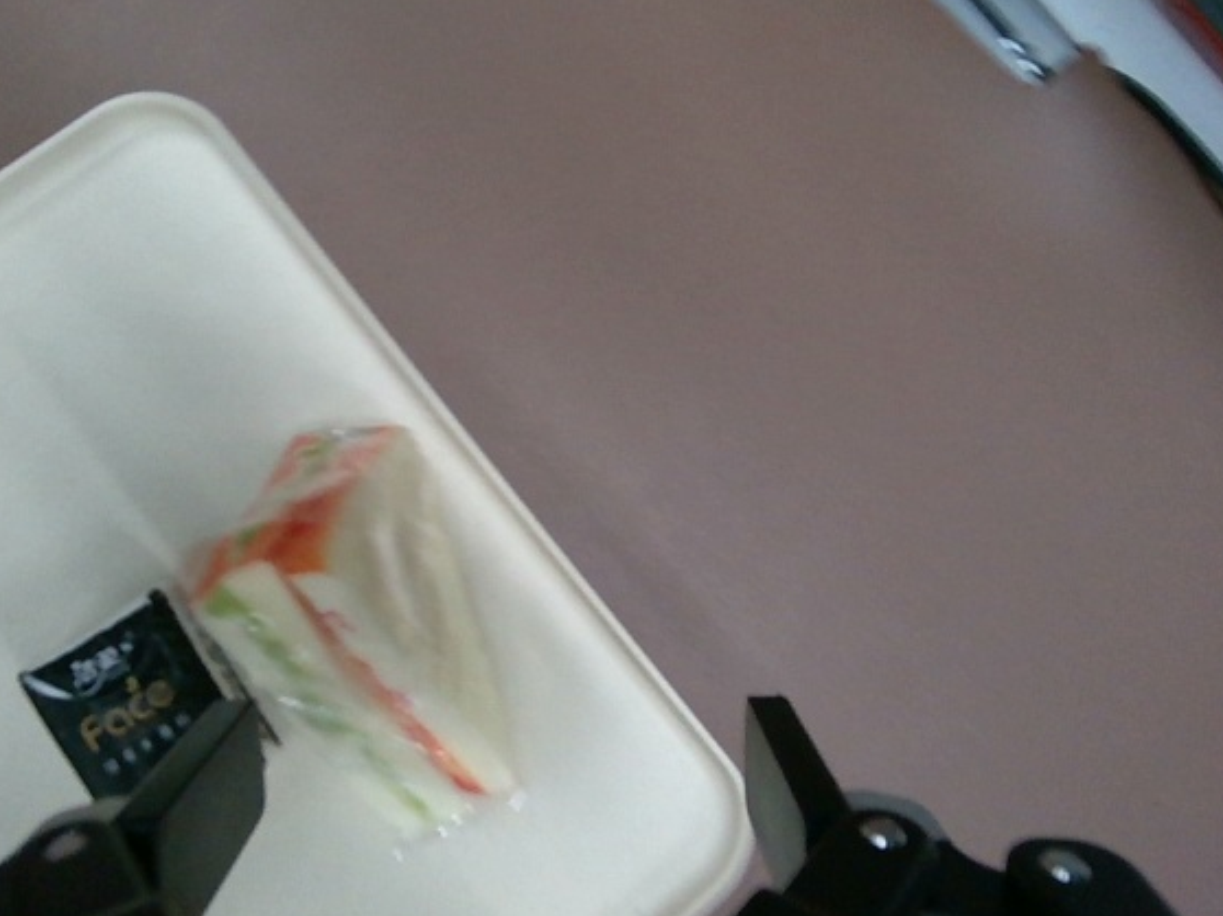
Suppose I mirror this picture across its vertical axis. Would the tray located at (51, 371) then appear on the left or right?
Right

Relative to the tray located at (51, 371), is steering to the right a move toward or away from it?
Away from

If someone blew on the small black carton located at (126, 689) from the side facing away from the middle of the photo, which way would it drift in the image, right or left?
Right

